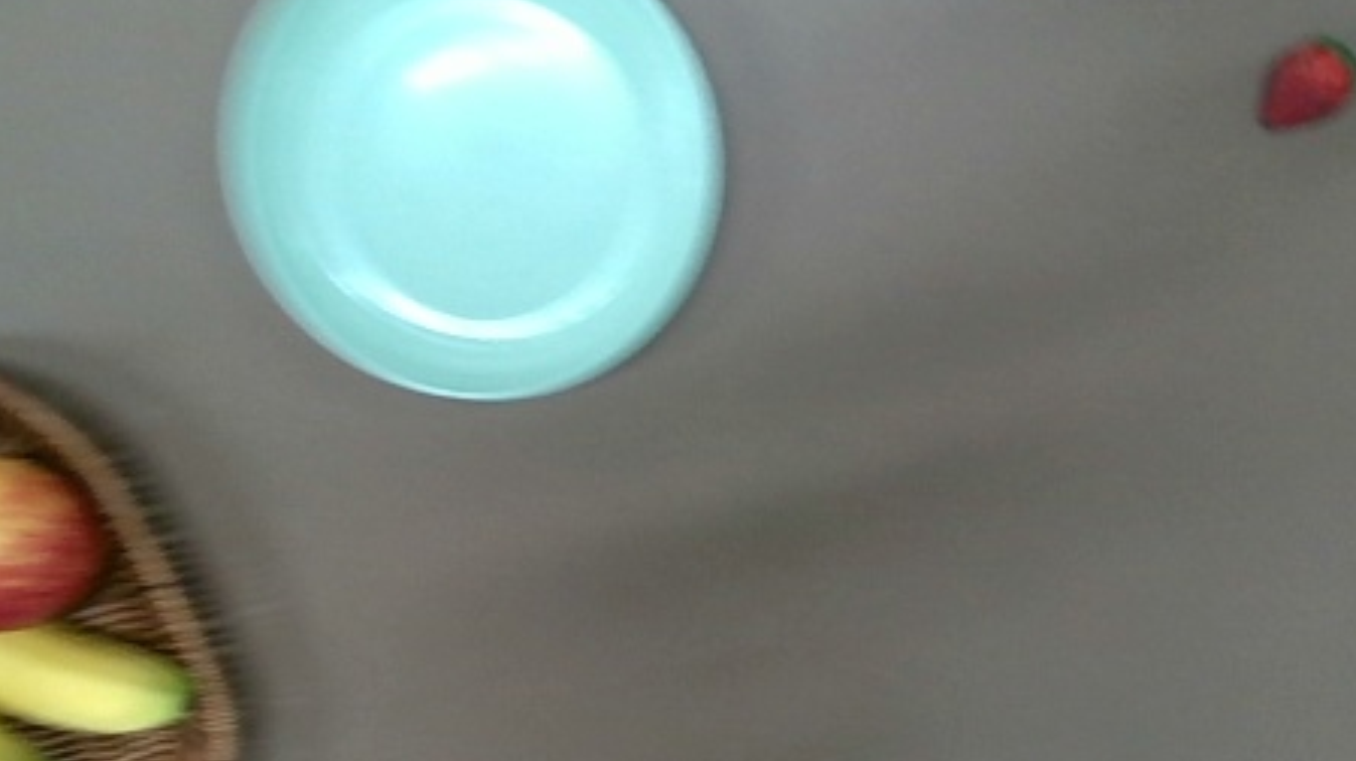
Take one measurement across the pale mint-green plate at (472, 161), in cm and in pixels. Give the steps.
Physical size ≈ 20.3 cm
Opposite edges: (224, 152), (720, 152)
Size in the image = 720 - 224 = 496 px
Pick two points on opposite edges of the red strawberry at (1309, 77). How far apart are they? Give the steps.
Physical size ≈ 3.3 cm
Opposite edges: (1309, 40), (1309, 122)
Size in the image = 122 - 40 = 82 px
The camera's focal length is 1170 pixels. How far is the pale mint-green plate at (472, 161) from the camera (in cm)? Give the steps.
Depth = focal length * physical size / size in the image = 1170 * 20.3 / 496 = 47.9 cm
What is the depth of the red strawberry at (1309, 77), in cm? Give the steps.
Depth = focal length * physical size / size in the image = 1170 * 3.3 / 82 = 47.1 cm
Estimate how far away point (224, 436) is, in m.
0.533
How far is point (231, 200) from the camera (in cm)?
50.7
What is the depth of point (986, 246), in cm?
50.7
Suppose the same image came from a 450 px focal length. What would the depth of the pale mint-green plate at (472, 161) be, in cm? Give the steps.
Depth = focal length * physical size / size in the image = 450 * 20.3 / 496 = 18.4 cm
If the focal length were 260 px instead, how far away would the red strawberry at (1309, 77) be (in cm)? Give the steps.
Depth = focal length * physical size / size in the image = 260 * 3.3 / 82 = 10.5 cm
